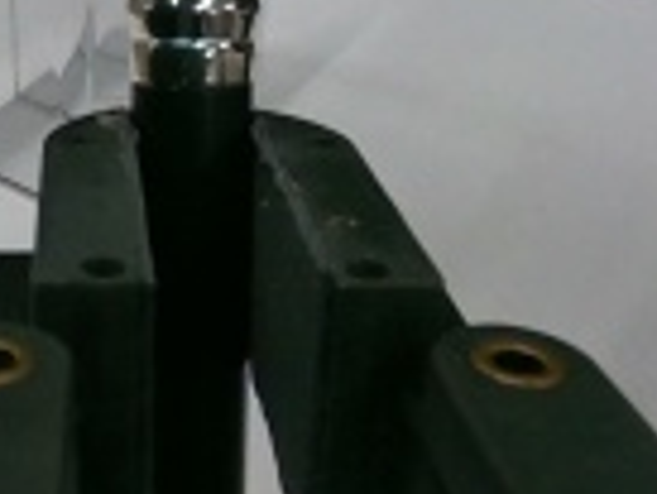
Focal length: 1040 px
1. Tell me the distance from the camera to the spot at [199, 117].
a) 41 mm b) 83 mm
b) 83 mm
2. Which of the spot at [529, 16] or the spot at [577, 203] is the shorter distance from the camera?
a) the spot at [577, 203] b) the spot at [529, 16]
a) the spot at [577, 203]
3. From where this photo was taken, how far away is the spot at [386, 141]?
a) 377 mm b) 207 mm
a) 377 mm
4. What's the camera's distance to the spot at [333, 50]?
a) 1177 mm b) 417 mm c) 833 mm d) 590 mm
b) 417 mm
